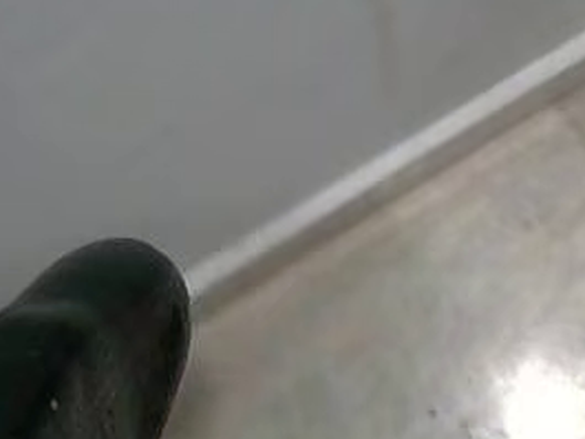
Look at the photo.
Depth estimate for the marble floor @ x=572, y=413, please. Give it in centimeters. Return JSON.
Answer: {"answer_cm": 62.8}
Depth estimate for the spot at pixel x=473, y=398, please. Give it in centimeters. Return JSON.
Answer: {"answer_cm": 63.6}
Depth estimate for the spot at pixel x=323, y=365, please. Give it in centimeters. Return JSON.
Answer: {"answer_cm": 64.8}
